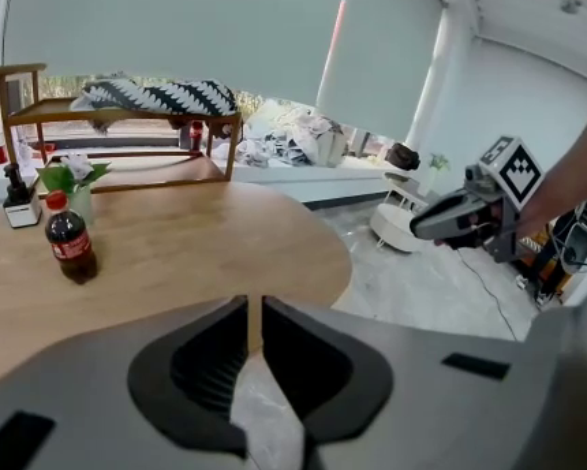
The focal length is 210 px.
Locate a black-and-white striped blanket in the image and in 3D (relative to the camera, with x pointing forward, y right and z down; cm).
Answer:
(157, 96), at (35.2, -31.6, -32.3)

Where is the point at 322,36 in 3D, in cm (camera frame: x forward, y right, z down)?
(92.8, 23.3, -119.7)

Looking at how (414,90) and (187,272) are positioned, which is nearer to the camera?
(187,272)

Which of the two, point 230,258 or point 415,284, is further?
point 415,284

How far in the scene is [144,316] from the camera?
0.863 feet

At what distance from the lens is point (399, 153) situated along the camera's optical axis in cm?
219.8

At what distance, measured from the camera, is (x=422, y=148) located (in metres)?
2.316

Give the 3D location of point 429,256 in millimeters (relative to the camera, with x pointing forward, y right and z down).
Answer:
(1664, 1152, 206)

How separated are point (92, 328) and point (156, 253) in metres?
0.183

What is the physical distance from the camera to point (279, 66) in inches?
36.24

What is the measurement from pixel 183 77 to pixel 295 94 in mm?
689

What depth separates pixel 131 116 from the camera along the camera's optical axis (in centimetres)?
35.8

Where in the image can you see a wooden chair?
(36, 70)

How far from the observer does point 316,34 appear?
2.953 feet

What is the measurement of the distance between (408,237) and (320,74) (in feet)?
4.157

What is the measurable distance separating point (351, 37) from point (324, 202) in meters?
1.269

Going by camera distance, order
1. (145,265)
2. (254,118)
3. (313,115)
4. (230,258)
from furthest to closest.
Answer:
(254,118) > (313,115) > (230,258) > (145,265)

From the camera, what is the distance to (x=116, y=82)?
0.999 ft

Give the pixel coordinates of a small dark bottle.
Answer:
(21, 197)

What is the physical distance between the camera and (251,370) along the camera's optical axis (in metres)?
0.659
